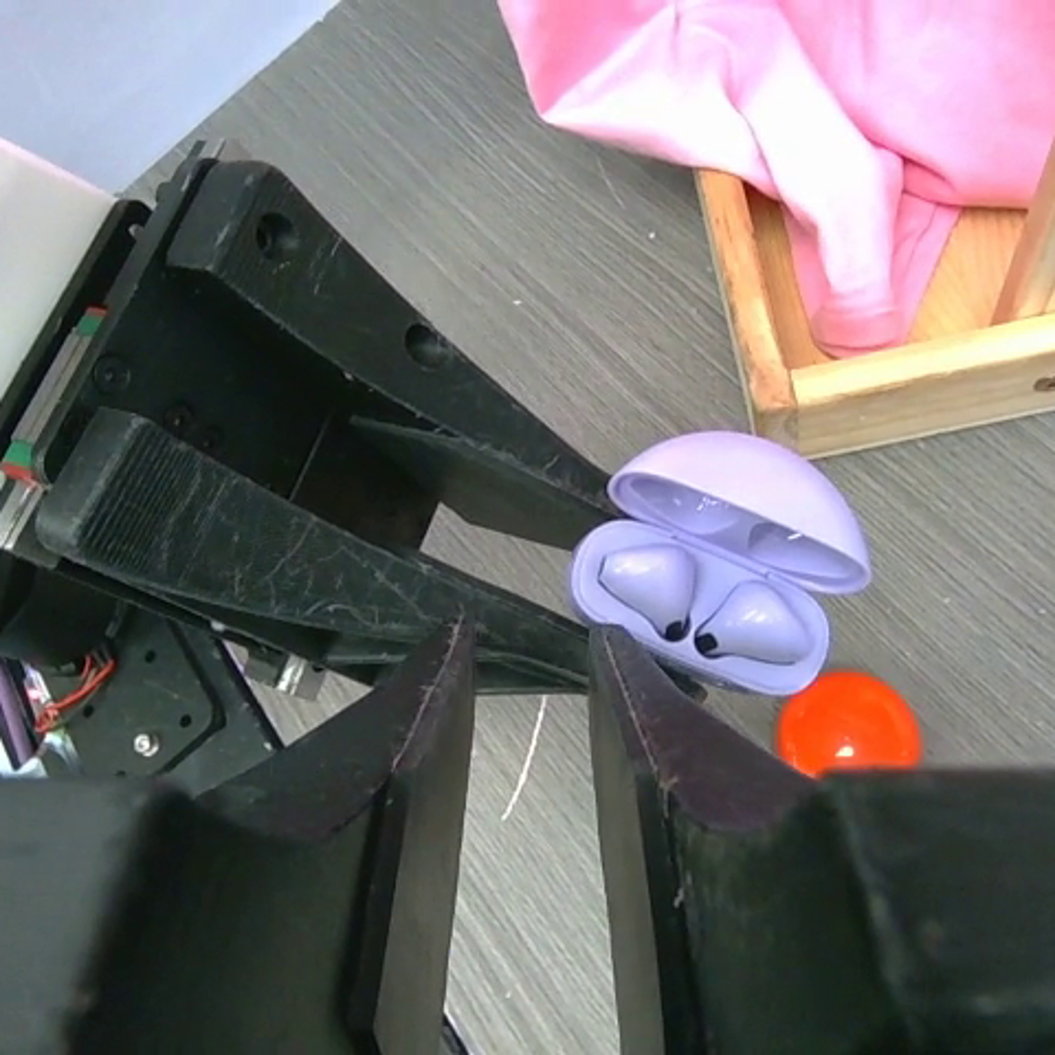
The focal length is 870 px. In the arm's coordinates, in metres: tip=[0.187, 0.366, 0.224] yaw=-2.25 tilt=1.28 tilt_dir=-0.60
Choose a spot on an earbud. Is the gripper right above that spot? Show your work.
Earbud: at (649, 576)
Going straight down, the gripper lands at: (548, 658)
Error right in the picture ≈ 0.022 m
Error up in the picture ≈ 0.010 m
Picture right, in the arm's axes = (cos(yaw), sin(yaw)) = (cos(-2.25), sin(-2.25)) = (-0.628, -0.778)
Picture up, in the arm's axes = (-sin(yaw), cos(yaw)) = (0.778, -0.628)
Move = error right * picture right + error up * picture up = 0.022 * (-0.628, -0.778) + 0.010 * (0.778, -0.628) = (-0.006, -0.023) m
New position = tip + move = (0.187, 0.366) + (-0.006, -0.023) = (0.181, 0.343) m
Length of the move = sqrt((-0.006)^2 + (-0.023)^2) = 0.024 m
Lined up (within 0.02 m)? 0.024 >= 0.02, so no
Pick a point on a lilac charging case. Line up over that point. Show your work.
Lilac charging case: at (752, 506)
Going straight down, the gripper lands at: (548, 658)
Error right in the picture ≈ 0.040 m
Error up in the picture ≈ 0.017 m
Picture right, in the arm's axes = (cos(yaw), sin(yaw)) = (cos(-2.25), sin(-2.25)) = (-0.628, -0.778)
Picture up, in the arm's axes = (-sin(yaw), cos(yaw)) = (0.778, -0.628)
Move = error right * picture right + error up * picture up = 0.040 * (-0.628, -0.778) + 0.017 * (0.778, -0.628) = (-0.012, -0.042) m
New position = tip + move = (0.187, 0.366) + (-0.012, -0.042) = (0.175, 0.324) m
Length of the move = sqrt((-0.012)^2 + (-0.042)^2) = 0.044 m
Lined up before the move (within 0.02 m)? 0.044 >= 0.02, so no
